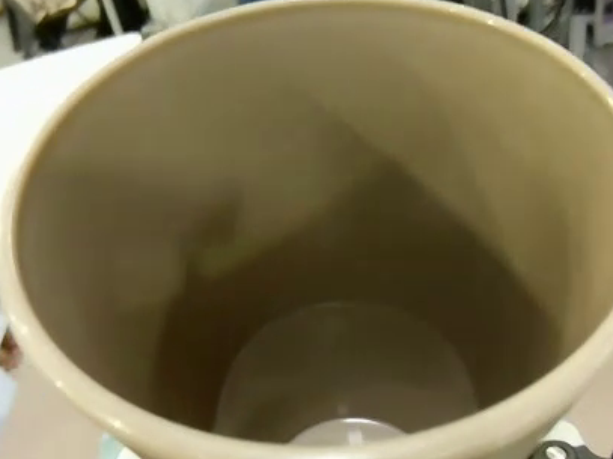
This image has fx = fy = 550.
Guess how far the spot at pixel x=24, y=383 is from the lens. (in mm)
~472 mm
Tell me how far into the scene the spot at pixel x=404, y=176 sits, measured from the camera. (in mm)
~129 mm
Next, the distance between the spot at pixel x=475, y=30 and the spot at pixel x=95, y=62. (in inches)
~43.4 in
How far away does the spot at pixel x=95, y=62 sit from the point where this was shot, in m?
~1.046 m
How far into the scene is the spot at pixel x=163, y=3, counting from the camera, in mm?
~3377 mm
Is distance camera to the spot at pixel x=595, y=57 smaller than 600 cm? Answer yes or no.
Yes
